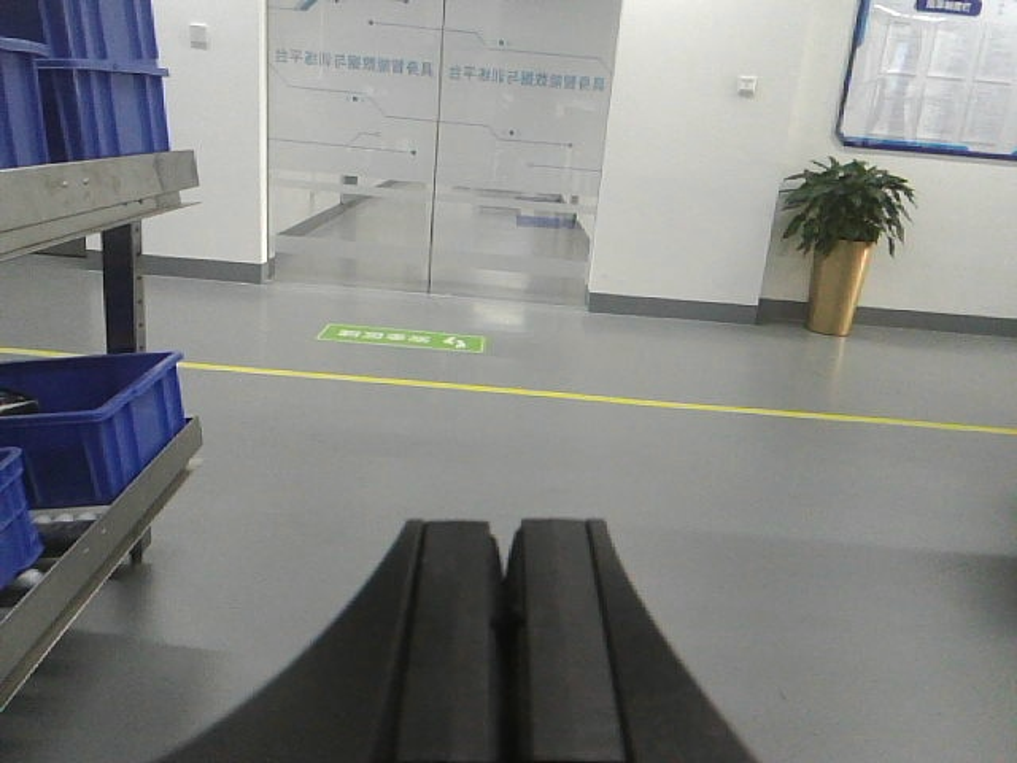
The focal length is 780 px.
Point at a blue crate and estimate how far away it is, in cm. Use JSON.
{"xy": [112, 409], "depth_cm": 123.3}
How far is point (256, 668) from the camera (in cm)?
141.9
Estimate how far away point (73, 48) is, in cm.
109.5
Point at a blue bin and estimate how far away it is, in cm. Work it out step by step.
Pixel: (104, 107)
Endpoints: (102, 62), (107, 156)
Size in the image = sqrt((107 - 102)**2 + (156 - 62)**2) = 94 px
Actual size ~ 13.3 cm
Depth = focal length * actual size / size in the image = 780 * 13.3 / 94 = 110.4 cm
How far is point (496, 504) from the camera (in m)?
2.084
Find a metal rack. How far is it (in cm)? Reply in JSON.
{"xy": [54, 205], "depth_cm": 100.1}
